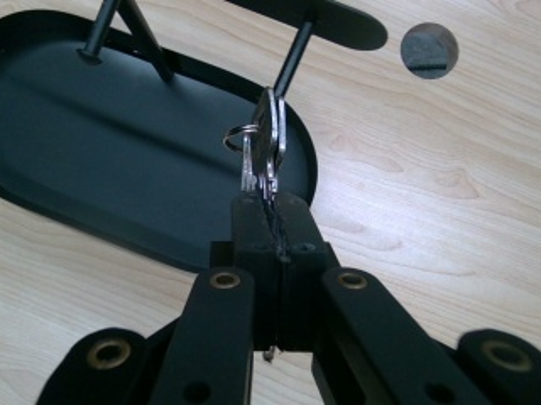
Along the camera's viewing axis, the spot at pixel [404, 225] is 313mm out.
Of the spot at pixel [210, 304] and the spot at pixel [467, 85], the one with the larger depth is the spot at pixel [467, 85].
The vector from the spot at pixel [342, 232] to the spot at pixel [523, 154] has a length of 166mm.
